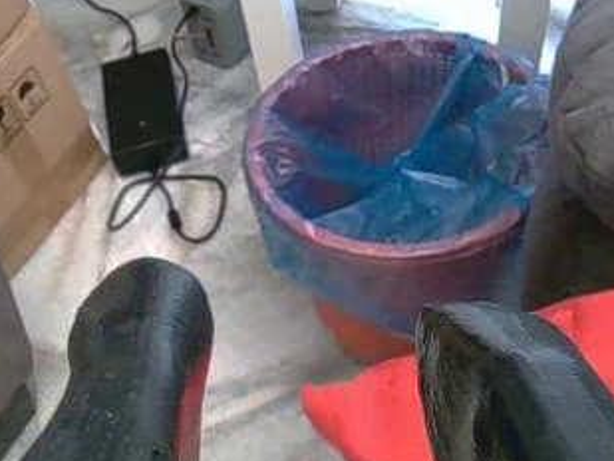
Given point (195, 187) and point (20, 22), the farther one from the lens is point (195, 187).
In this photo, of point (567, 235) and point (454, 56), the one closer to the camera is point (567, 235).
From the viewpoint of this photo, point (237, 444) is 80 centimetres away.
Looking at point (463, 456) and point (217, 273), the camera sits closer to point (463, 456).
